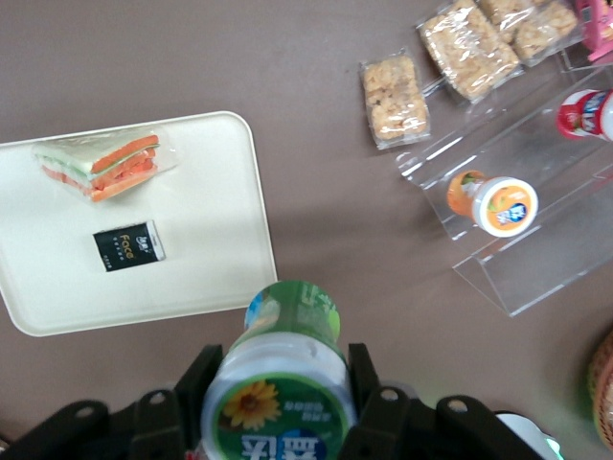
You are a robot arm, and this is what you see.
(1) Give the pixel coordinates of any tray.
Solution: column 220, row 241
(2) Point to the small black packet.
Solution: column 128, row 246
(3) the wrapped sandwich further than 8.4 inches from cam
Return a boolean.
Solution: true
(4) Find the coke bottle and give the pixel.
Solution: not found
